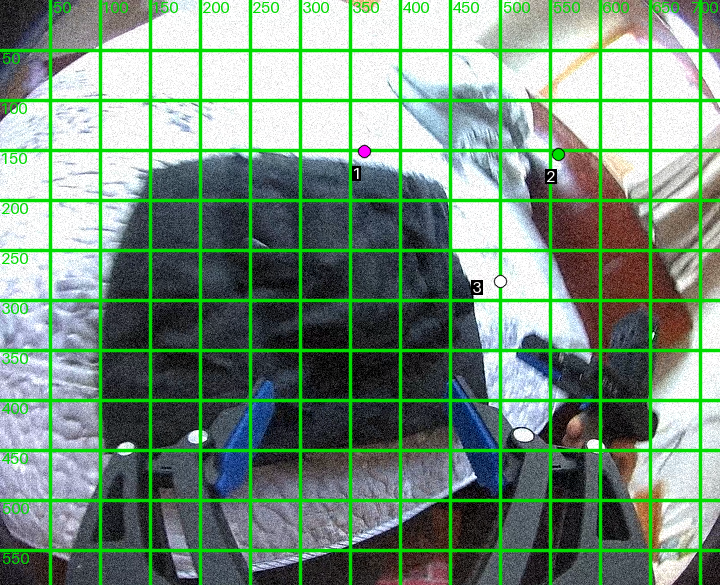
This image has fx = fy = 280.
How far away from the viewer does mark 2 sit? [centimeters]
110.5 centimetres

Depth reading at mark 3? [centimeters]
62.3 centimetres

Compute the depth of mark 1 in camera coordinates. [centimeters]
56.6 centimetres

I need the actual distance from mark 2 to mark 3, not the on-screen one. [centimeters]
122.7 centimetres

